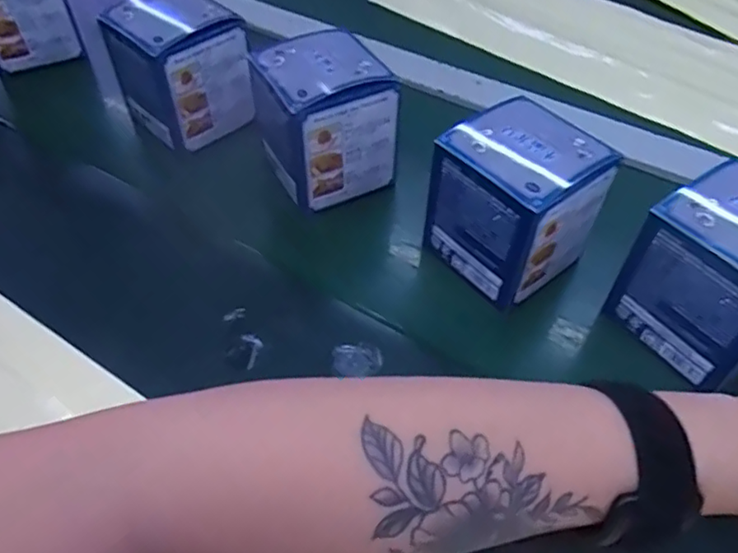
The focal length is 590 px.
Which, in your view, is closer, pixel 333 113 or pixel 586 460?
pixel 586 460

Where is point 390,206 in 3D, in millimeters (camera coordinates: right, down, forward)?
(17, -56, 479)

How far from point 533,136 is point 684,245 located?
105 mm

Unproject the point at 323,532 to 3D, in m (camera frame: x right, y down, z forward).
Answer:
(-0.013, 0.071, 0.164)

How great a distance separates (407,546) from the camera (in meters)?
0.17

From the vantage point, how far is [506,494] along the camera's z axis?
0.18 metres

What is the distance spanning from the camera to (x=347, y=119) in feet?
1.32

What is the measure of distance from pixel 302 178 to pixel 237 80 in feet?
0.43

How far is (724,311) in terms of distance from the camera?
1.027ft

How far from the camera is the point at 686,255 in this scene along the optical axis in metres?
0.32

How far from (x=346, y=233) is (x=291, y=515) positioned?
0.34 meters

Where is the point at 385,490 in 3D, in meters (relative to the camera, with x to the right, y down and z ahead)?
(0.004, 0.060, 0.165)

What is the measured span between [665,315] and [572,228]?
74 millimetres

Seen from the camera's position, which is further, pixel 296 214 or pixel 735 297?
pixel 296 214

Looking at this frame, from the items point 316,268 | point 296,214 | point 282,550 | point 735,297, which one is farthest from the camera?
point 316,268

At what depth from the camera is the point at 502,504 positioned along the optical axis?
7.05 inches

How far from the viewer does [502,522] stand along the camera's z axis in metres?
0.18

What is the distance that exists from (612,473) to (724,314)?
0.17m

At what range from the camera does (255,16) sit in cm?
80.0

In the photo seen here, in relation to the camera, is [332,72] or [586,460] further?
[332,72]

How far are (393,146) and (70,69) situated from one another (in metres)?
0.37

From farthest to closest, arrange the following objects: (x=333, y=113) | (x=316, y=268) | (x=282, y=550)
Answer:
(x=316, y=268) → (x=333, y=113) → (x=282, y=550)

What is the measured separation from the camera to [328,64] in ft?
1.34
